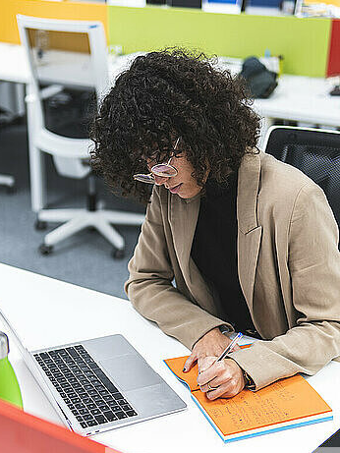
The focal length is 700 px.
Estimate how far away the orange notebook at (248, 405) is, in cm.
111.4
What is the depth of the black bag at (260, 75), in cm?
309.0
